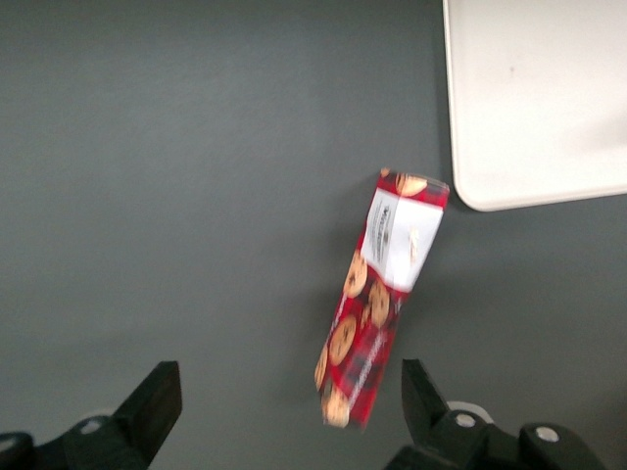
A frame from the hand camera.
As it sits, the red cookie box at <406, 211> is 3 inches tall.
